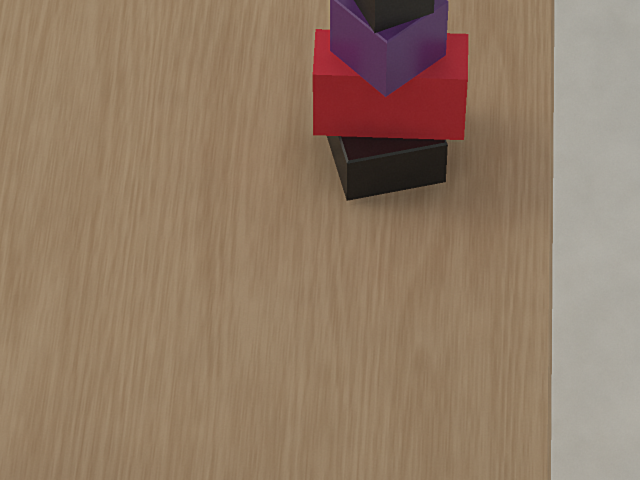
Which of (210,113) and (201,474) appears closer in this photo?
(201,474)

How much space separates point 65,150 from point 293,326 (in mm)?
176

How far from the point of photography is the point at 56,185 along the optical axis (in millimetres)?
1417

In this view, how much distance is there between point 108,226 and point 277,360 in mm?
129

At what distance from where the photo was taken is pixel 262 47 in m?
1.478

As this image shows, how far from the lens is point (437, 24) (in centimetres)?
133.3

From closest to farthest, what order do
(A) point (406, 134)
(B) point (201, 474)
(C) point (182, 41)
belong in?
(B) point (201, 474), (A) point (406, 134), (C) point (182, 41)

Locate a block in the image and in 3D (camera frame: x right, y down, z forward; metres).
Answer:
(397, 112), at (0.041, -0.068, 1.374)

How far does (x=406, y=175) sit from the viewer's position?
1.402 meters

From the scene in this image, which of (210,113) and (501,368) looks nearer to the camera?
(501,368)

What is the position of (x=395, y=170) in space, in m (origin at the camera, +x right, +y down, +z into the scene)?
(0.041, -0.038, 1.397)

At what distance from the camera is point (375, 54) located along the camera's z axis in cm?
132.5

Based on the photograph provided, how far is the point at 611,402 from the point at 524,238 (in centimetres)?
86.7

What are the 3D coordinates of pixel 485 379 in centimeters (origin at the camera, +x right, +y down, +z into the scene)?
(8.6, 7.3, 133.7)

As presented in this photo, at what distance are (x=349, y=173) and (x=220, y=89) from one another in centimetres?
11.2

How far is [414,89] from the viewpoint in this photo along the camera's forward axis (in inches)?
53.49

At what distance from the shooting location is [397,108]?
1.372 metres

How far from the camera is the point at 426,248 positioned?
138.9 cm
